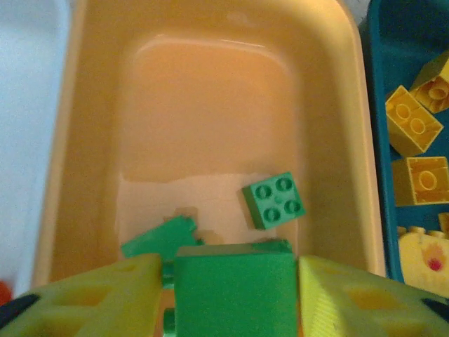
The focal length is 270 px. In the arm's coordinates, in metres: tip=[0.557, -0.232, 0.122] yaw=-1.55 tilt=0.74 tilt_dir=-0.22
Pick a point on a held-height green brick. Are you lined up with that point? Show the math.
Held-height green brick: at (235, 298)
Going straight down, the gripper lands at: (228, 268)
Error right in the picture ≈ 0.000 m
Error up in the picture ≈ -0.008 m
Picture right, in the arm's axes = (cos(yaw), sin(yaw)) = (cos(-1.55), sin(-1.55)) = (0.021, -1.000)
Picture up, in the arm's axes = (-sin(yaw), cos(yaw)) = (1.000, 0.021)
Move = error right * picture right + error up * picture up = 0.000 * (0.021, -1.000) + (-0.008) * (1.000, 0.021) = (-0.008, 0.000) m
New position = tip + move = (0.557, -0.232) + (-0.008, 0.000) = (0.549, -0.232) m
Distance to move = sqrt((-0.008)^2 + 0.000^2) = 0.008 m
Lined up (within 0.02 m)? 0.008 < 0.02, so yes
